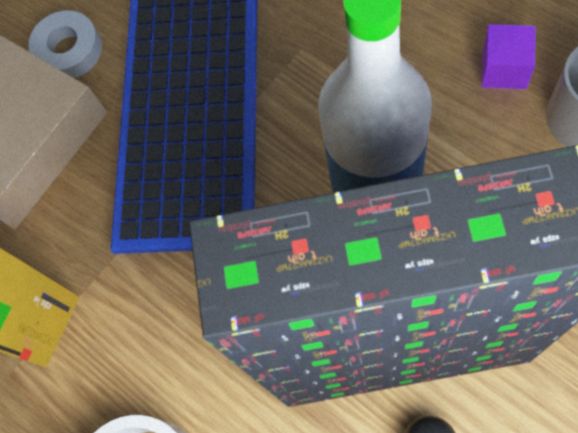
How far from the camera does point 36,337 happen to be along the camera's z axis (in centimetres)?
62.3

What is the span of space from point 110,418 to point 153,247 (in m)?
0.152

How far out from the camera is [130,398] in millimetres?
639

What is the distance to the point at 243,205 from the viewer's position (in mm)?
672

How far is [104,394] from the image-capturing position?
643mm

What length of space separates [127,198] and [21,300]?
0.144 meters

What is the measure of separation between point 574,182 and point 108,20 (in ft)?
1.899

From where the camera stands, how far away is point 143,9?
0.755 meters

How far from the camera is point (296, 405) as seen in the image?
2.027 feet

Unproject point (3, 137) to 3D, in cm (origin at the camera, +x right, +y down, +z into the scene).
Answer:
(-26.0, -7.2, 68.3)

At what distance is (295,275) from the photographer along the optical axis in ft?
1.085

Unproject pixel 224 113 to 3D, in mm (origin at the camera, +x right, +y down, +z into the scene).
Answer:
(-61, -98, 707)

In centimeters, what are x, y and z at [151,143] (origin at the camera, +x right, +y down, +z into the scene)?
(-13.0, -6.9, 70.5)

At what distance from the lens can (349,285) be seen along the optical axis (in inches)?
12.84

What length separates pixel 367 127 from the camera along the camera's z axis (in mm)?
469
